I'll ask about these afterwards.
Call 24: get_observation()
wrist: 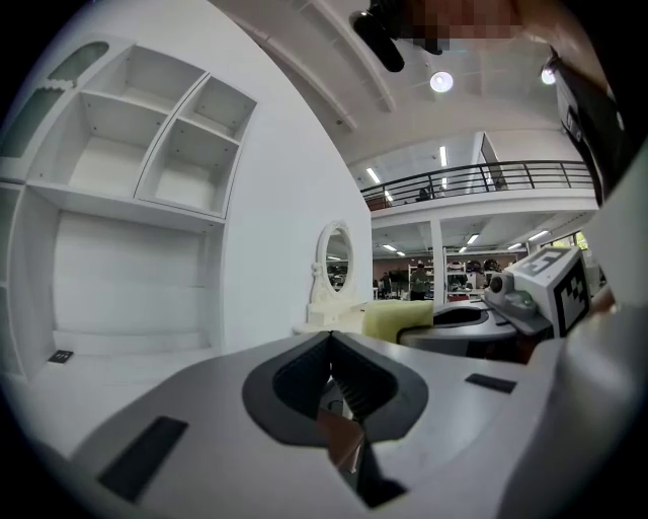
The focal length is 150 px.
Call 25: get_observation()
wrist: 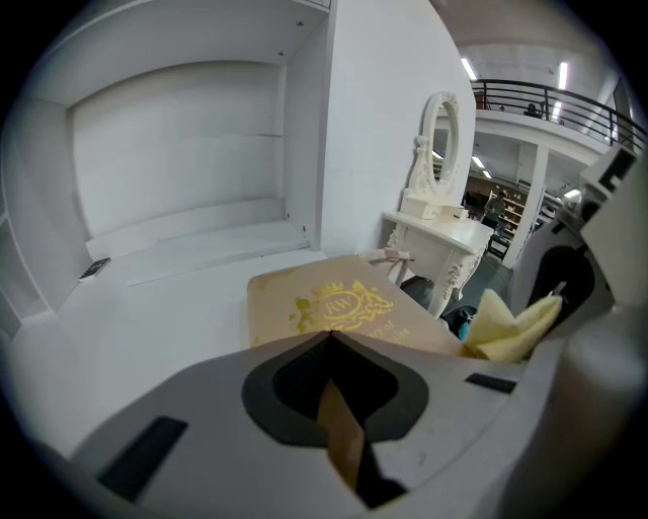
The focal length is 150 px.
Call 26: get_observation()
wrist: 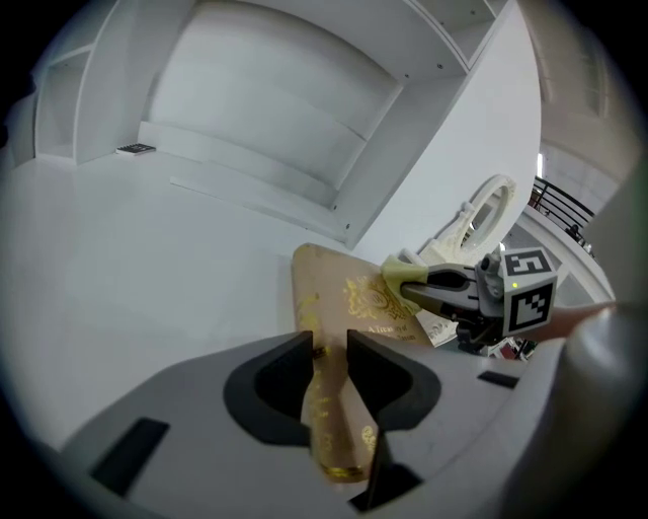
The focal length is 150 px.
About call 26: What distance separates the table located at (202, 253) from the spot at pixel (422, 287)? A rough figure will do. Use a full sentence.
From the table located at (202, 253) to the spot at pixel (422, 287) it is 1 ft.
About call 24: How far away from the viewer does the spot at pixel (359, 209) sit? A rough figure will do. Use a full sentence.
The depth of the spot at pixel (359, 209) is 6 ft.
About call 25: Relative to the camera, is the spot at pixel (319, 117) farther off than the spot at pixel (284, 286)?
Yes
